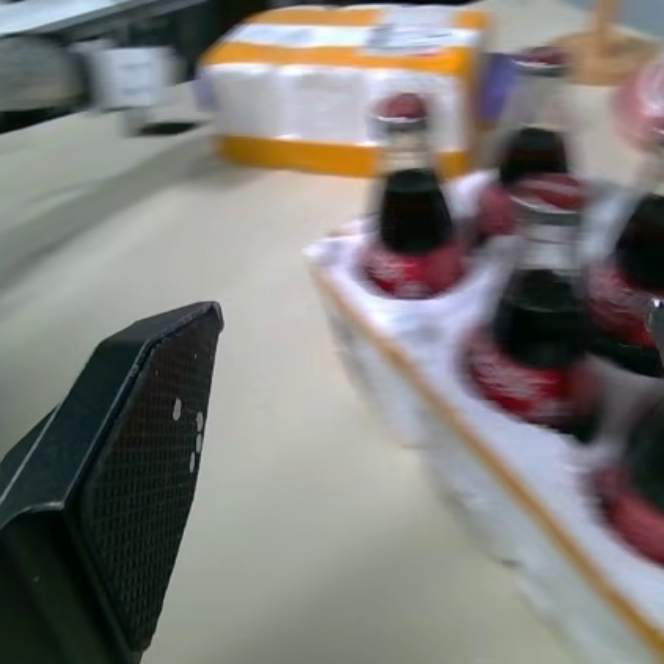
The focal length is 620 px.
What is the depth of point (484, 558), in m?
0.30
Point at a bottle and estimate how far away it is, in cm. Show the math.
Location: (412, 262)
Opposite edges: (376, 118), (422, 299)
Size in pixels = sqrt((422 - 376)^2 + (299 - 118)^2) = 187 px
Actual size ≈ 8.9 cm
Distance = focal length * actual size / size in pixels = 620 * 8.9 / 187 = 29.5 cm
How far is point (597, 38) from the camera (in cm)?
71.1
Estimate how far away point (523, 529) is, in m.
0.24
